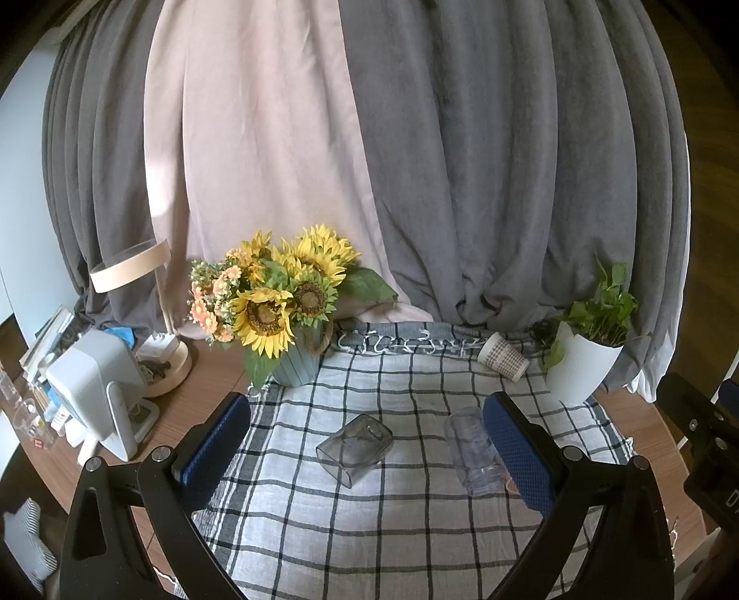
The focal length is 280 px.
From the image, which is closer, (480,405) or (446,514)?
(446,514)

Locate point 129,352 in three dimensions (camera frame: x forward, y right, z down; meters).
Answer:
(0.352, -0.399, 0.069)

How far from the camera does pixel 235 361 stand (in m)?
0.590

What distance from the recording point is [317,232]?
1.592 ft

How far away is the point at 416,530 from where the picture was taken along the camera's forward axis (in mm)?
272

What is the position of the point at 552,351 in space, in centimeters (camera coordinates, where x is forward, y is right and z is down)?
(38.5, 30.2, 6.4)

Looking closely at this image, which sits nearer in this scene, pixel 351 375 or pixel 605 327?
pixel 605 327

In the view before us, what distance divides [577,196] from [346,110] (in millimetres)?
453

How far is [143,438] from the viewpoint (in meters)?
0.369

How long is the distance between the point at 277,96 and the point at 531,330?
701 mm

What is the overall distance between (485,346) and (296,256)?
0.380m

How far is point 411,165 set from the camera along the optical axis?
410mm

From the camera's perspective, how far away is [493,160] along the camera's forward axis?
0.409 meters

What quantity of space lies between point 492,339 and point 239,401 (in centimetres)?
50.8

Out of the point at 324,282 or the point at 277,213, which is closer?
the point at 324,282

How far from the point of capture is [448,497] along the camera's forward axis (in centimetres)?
30.9

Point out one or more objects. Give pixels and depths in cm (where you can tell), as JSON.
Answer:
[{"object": "grey square glass", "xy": [354, 448]}, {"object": "lamp", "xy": [182, 367], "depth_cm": 52.1}, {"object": "clear ribbed cup", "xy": [471, 450]}, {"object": "sunflower vase", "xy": [296, 360], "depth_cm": 47.9}, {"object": "checked cloth", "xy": [370, 508], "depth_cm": 30.5}]

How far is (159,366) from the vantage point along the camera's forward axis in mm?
502
